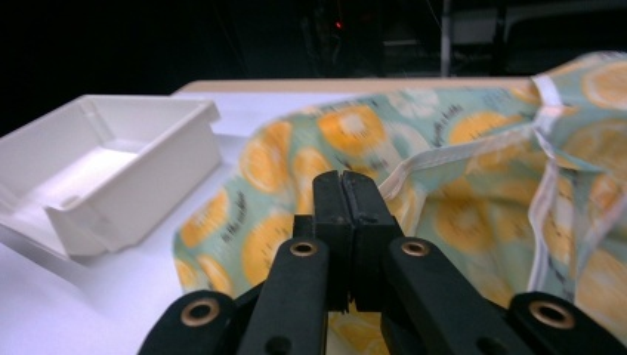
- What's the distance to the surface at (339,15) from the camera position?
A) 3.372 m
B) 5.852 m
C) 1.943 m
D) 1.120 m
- C
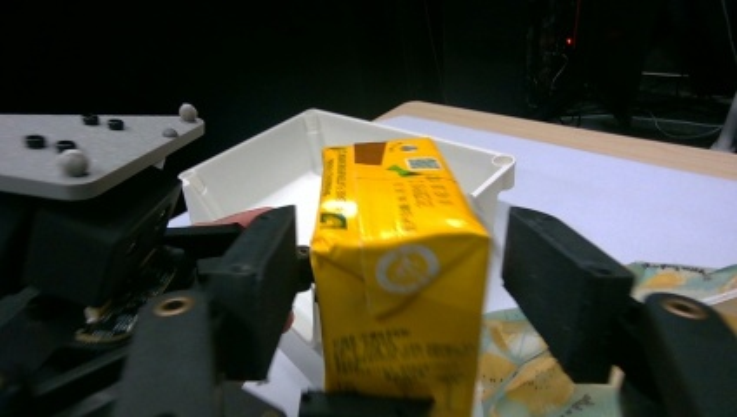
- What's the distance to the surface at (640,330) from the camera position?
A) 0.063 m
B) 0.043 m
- A
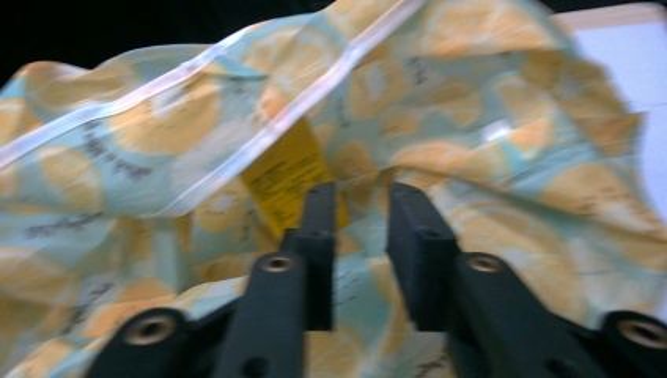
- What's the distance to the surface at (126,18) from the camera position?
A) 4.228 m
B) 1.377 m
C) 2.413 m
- B
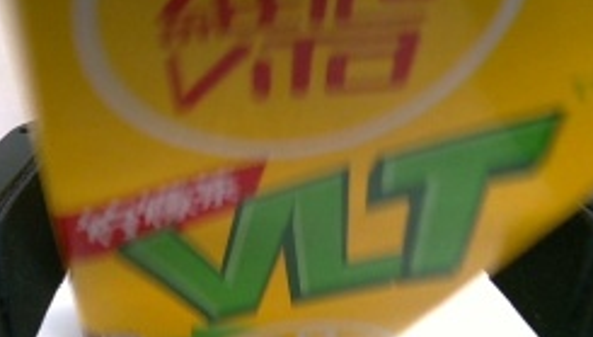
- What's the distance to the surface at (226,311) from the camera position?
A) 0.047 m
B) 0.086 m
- B
